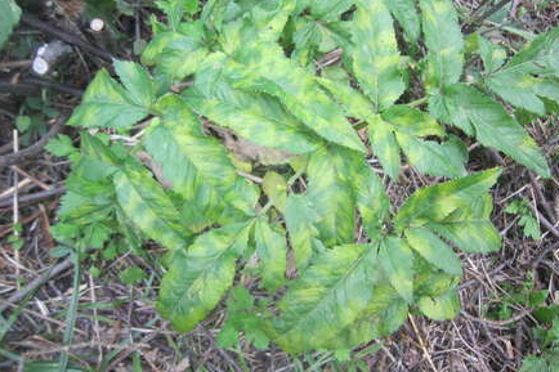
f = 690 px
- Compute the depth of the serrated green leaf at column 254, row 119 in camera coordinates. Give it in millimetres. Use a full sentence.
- The range from the camera to the serrated green leaf at column 254, row 119 is 448 mm.
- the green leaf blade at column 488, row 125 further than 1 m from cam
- no
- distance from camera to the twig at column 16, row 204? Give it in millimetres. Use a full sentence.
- From the lens, the twig at column 16, row 204 is about 602 mm away.
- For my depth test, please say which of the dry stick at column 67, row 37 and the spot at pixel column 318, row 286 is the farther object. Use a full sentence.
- Of the dry stick at column 67, row 37 and the spot at pixel column 318, row 286, the one farther from the camera is the dry stick at column 67, row 37.
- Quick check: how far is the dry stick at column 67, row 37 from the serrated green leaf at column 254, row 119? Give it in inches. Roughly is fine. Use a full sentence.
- Taking depth into account, the dry stick at column 67, row 37 and the serrated green leaf at column 254, row 119 are 9 in apart.
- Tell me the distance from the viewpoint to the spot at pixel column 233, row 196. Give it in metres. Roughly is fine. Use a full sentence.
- The distance between the lens and the spot at pixel column 233, row 196 is 0.45 m.
